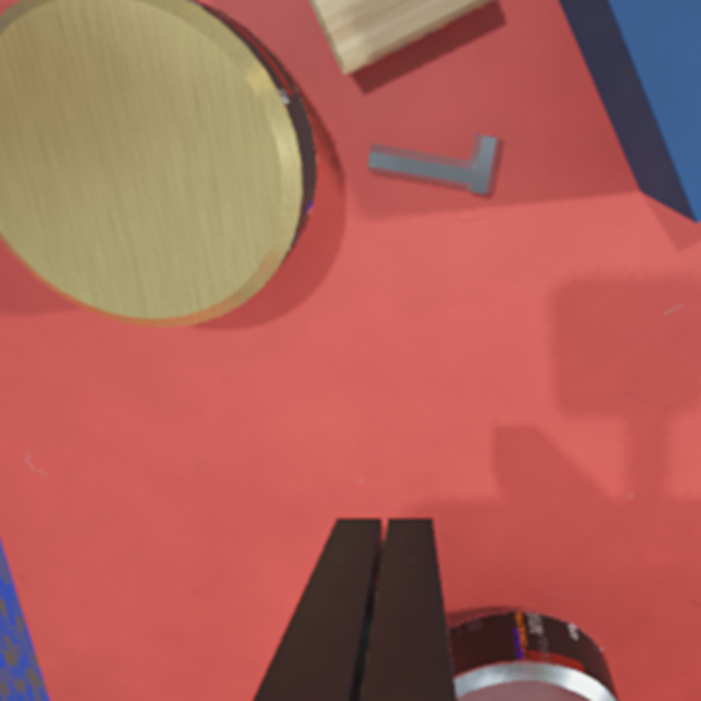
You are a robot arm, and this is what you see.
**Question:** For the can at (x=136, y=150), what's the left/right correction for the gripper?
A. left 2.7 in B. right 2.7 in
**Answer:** A

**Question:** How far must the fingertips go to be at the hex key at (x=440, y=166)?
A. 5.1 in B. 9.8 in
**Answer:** A

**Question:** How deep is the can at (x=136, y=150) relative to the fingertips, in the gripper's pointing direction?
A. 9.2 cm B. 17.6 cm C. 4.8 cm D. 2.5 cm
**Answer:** A

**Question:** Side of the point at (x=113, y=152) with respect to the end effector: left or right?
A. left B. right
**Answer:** A

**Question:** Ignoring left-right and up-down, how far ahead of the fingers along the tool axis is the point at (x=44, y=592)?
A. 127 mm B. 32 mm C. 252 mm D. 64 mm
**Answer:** A

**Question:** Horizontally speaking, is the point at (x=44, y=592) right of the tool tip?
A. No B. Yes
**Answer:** A

